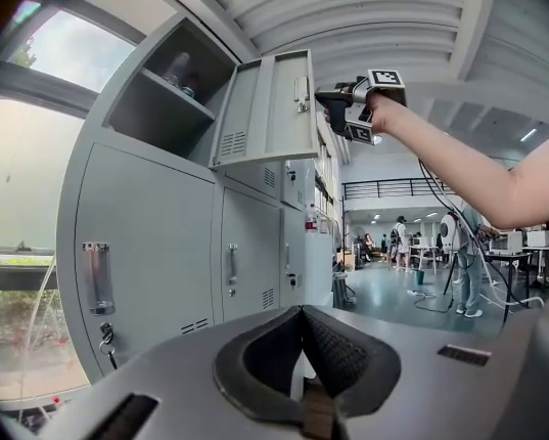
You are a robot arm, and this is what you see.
Q: How do pixel x=206, y=179 and pixel x=352, y=295 compare, which is closer to the camera?
A: pixel x=206, y=179
Q: In the actual world, pixel x=229, y=169 is how far from pixel x=352, y=295? Report lengths in centimetres.
A: 264.9 cm
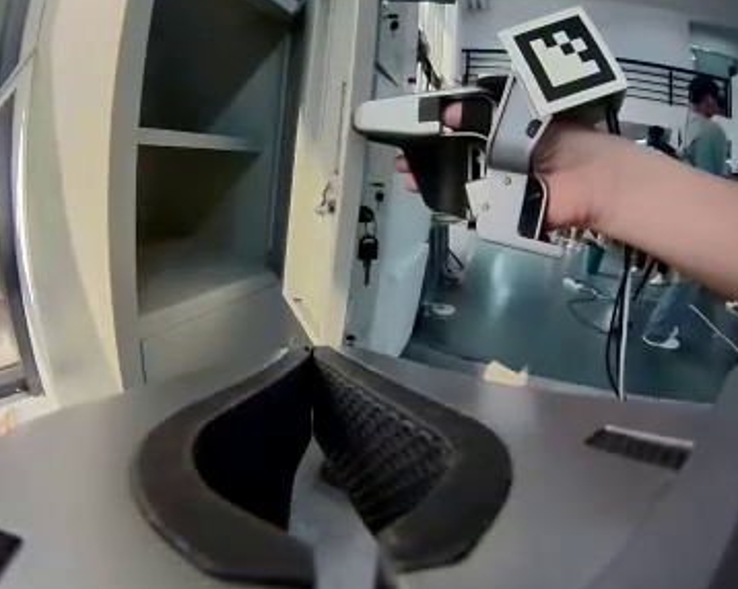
Q: How do pixel x=435, y=262 and pixel x=108, y=291 compare, which is closer to the camera?
A: pixel x=108, y=291
Q: In the actual world, pixel x=574, y=190 is how far from pixel x=489, y=141? Report lengths in centimetres.
A: 7.0 cm
